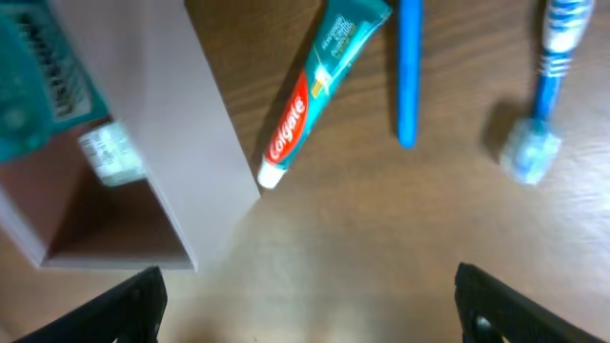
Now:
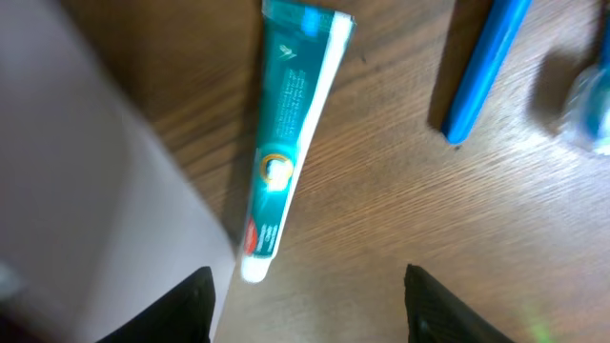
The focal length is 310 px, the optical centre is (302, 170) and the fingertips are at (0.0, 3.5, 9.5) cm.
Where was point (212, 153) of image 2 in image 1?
[253, 95]
